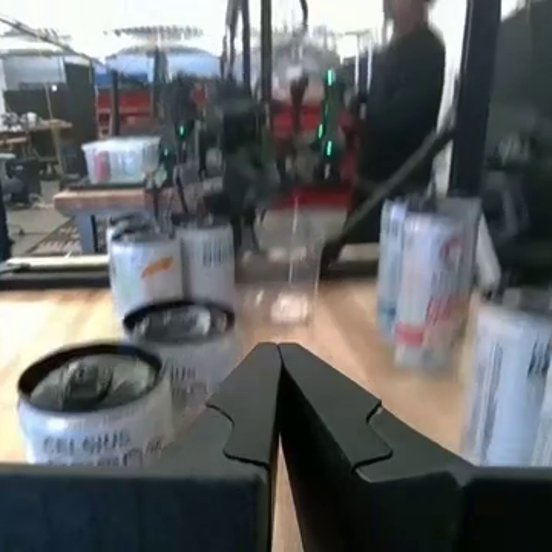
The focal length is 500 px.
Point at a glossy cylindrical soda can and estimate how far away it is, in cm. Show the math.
Pixel: (393, 212)
Edge pixels: (381, 335), (394, 201)
Size in pixels = √((394 − 381)² + (335 − 201)²) = 135 px
Actual size ≈ 14.9 cm
Depth = focal length × actual size ÷ size in pixels = 500 × 14.9 ÷ 135 = 55.2 cm
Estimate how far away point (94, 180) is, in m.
1.922
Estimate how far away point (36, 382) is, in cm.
19.1
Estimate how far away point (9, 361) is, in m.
0.514
